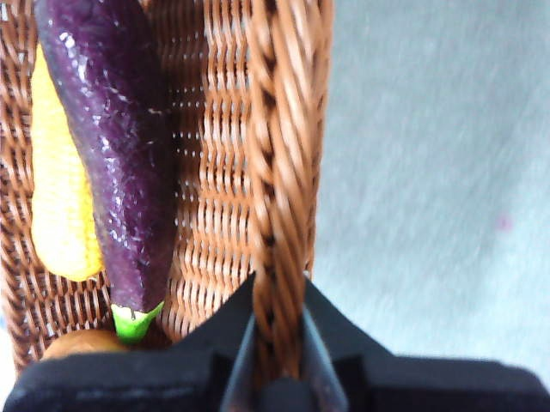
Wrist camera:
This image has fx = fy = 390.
Operator: How far into the scene is the eggplant at 116,146, counting from the camera? Reply in plain English.
Robot: By my estimate, the eggplant at 116,146 is 0.153 meters from the camera.
Operator: Depth to the point at 488,29, please. Reply in plain English.
Robot: The picture puts the point at 488,29 at a depth of 0.282 meters.
Operator: Which has the larger distance to the camera, the point at 436,230 or the potato at 82,343? Reply in plain English.
Robot: Between the point at 436,230 and the potato at 82,343, the greater distance from the camera belongs to the point at 436,230.
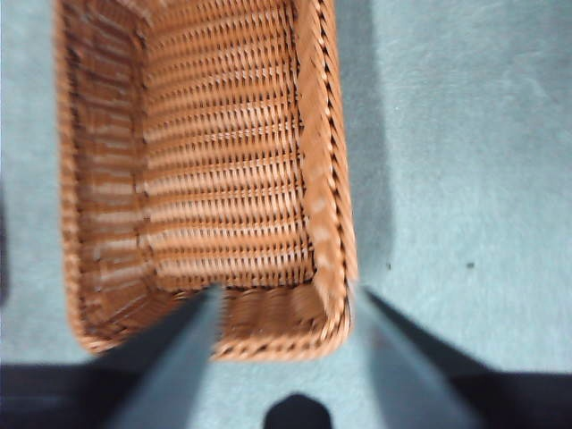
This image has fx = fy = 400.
Operator: How far into the scene is the basket at 206,171, counting from the camera? Reply in plain English.
Robot: By my estimate, the basket at 206,171 is 0.304 meters from the camera.
Operator: Depth to the point at 60,360, please. Reply in plain English.
Robot: The picture puts the point at 60,360 at a depth of 0.341 meters.
Operator: Which has the larger distance to the camera, the point at 9,73 or the point at 493,350? Reply in plain English.
Robot: Between the point at 9,73 and the point at 493,350, the greater distance from the camera belongs to the point at 9,73.
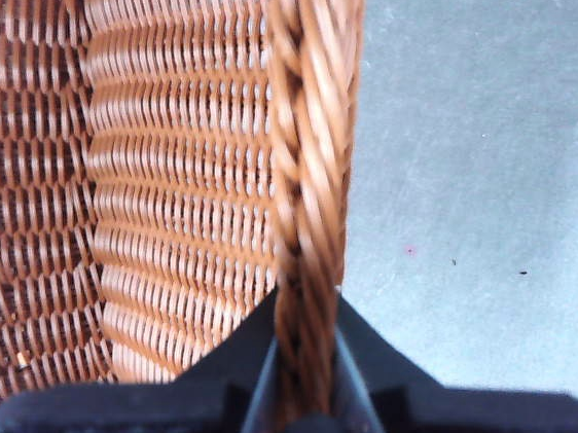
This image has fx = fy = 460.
Operator: How far into the scene is the point at 312,44, counting from the camera? Reply in plain English.
Robot: By my estimate, the point at 312,44 is 0.088 meters from the camera.
Operator: Depth to the woven basket at 179,167, please. Reply in plain English.
Robot: The picture puts the woven basket at 179,167 at a depth of 0.198 meters.
Operator: Which has the larger distance to the camera, the point at 60,409 or the point at 99,45? Reply in plain English.
Robot: Between the point at 60,409 and the point at 99,45, the greater distance from the camera belongs to the point at 99,45.
